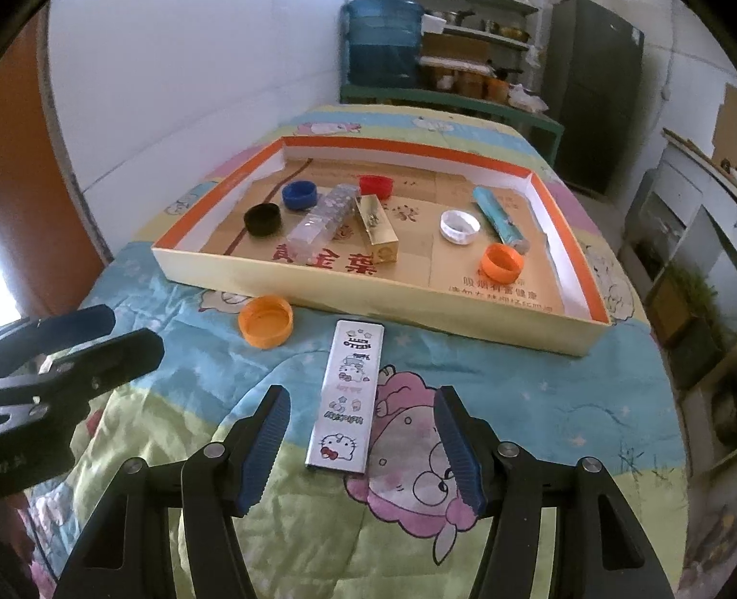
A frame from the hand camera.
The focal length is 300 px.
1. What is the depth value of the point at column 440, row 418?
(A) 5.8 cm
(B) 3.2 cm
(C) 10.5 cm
C
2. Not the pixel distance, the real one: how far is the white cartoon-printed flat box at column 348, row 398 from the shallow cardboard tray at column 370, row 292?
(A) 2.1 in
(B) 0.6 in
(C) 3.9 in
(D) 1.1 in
A
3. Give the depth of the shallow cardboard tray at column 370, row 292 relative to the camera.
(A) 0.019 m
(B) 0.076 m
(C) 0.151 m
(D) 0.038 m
C
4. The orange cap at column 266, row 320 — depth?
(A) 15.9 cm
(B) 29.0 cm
A
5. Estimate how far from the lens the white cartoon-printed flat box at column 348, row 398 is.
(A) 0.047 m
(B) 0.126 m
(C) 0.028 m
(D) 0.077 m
B
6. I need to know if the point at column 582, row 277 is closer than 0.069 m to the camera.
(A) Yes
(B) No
B
